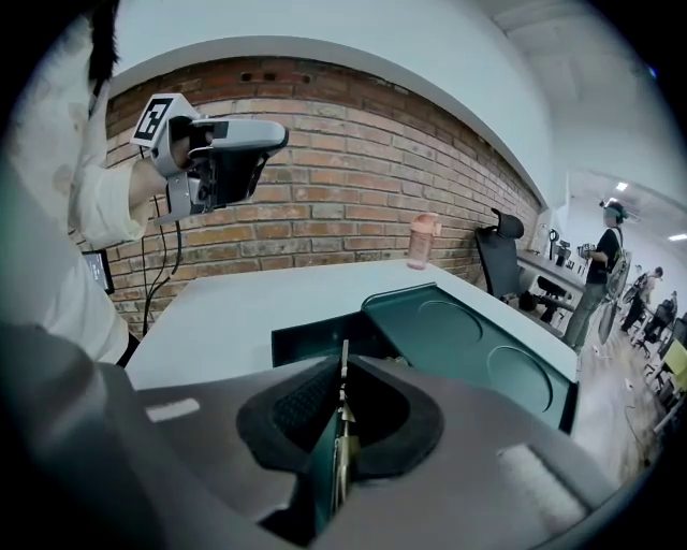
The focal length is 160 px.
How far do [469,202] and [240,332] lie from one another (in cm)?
117.0

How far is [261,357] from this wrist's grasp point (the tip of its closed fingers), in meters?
0.162

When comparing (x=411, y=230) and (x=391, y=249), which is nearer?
(x=411, y=230)

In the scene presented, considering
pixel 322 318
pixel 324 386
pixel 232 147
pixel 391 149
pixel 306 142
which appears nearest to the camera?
pixel 324 386

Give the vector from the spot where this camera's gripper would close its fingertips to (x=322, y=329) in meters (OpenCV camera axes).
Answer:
(-0.018, 0.013, 0.085)

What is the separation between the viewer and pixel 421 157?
1.865 ft

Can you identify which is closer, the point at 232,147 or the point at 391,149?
the point at 232,147

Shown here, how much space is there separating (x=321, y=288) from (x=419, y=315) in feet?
0.838

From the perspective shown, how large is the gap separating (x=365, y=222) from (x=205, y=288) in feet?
1.892

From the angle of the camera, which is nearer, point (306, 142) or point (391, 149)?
point (306, 142)

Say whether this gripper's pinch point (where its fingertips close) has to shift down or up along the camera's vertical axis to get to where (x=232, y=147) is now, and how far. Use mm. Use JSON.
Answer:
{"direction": "up", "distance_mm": 185}

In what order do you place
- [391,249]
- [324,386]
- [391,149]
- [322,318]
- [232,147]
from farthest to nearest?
[391,249], [391,149], [322,318], [232,147], [324,386]

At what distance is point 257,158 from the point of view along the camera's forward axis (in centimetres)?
15.3

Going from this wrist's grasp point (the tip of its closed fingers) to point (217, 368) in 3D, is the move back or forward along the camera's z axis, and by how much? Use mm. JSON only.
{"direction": "forward", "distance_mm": 67}

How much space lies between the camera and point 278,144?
141 mm

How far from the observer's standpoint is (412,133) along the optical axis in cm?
51.2

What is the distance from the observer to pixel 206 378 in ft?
0.514

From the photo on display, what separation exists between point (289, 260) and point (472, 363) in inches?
22.94

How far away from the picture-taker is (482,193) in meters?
0.769

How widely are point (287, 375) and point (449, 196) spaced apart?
96.0 centimetres

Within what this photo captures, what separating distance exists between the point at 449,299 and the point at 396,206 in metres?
0.529

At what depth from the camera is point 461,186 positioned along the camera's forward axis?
694mm

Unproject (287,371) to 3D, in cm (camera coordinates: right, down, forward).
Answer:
(-3.0, 5.2, 7.9)

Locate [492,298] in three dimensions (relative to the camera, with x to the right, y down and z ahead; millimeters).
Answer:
(426, 64, 366)

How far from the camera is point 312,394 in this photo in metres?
0.072

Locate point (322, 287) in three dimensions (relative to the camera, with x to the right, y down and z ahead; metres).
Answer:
(-0.050, 0.030, 0.402)

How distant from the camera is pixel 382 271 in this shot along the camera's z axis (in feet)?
1.685
